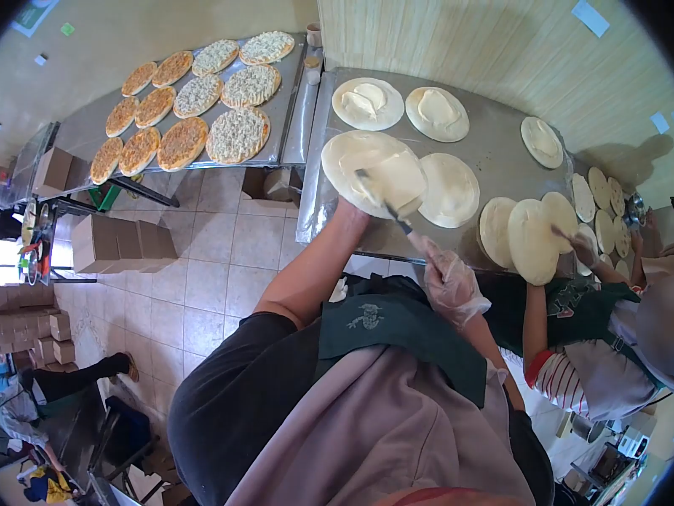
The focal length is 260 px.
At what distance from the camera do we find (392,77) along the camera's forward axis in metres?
0.680

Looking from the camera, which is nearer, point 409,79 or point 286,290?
point 286,290

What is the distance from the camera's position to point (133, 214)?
1385 millimetres

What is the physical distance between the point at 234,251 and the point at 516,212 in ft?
4.433

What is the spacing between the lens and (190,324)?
1.354m

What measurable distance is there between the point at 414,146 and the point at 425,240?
39.9 centimetres

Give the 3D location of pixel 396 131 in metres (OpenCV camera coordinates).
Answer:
(0.165, -0.336, 0.648)

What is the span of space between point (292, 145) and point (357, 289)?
445 mm

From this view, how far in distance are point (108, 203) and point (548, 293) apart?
2.479 m

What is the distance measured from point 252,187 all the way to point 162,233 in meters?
0.665

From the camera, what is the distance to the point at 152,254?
3.804 feet

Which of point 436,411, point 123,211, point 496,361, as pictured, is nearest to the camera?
point 436,411

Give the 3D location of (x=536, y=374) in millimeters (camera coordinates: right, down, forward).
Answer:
(455, 263, 405)

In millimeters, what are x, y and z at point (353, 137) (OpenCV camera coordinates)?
(32, -212, 445)

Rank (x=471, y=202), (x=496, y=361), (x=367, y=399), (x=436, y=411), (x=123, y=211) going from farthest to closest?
(x=123, y=211), (x=471, y=202), (x=496, y=361), (x=367, y=399), (x=436, y=411)

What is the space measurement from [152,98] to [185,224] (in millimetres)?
883

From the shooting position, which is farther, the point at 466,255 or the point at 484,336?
the point at 466,255

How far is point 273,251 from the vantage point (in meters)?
1.355

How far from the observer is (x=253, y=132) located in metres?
0.633

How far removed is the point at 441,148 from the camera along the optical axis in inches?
25.42

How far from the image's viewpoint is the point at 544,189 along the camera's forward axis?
2.019 feet

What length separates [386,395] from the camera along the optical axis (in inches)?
7.68

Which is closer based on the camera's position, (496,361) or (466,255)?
(496,361)
